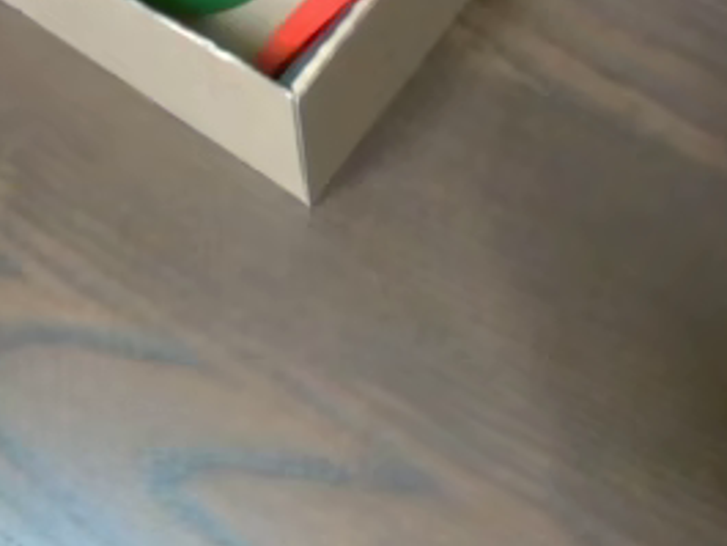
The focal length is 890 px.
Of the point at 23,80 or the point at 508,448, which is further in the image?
the point at 23,80

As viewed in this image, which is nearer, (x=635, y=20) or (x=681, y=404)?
(x=681, y=404)

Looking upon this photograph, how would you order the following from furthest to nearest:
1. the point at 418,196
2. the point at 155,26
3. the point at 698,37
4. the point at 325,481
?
1. the point at 698,37
2. the point at 418,196
3. the point at 325,481
4. the point at 155,26

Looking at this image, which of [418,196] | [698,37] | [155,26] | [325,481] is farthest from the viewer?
[698,37]

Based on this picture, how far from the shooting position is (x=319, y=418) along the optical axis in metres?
0.362

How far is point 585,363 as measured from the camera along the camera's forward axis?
37.0 cm

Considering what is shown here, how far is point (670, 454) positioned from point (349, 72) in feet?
0.651

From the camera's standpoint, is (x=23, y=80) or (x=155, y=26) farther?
(x=23, y=80)

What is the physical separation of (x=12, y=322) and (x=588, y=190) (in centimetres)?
25.3

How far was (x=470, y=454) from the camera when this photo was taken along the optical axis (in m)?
0.358

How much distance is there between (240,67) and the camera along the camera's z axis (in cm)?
29.9

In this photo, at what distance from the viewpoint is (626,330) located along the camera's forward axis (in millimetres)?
374

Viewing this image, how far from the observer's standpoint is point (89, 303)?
37.5cm

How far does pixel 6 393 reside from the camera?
1.190 feet

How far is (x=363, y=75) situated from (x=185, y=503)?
7.15 inches

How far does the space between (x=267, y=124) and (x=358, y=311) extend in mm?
90

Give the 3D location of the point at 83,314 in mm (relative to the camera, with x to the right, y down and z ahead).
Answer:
(-117, 18, 373)

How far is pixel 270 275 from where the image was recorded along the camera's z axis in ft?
1.244

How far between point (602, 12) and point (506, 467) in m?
0.215

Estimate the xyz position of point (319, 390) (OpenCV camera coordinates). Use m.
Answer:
(-0.018, 0.049, 0.365)

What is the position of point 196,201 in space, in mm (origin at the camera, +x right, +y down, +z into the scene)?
(-72, -30, 388)

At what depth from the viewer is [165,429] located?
36.0 cm

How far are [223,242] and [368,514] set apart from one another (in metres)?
0.130
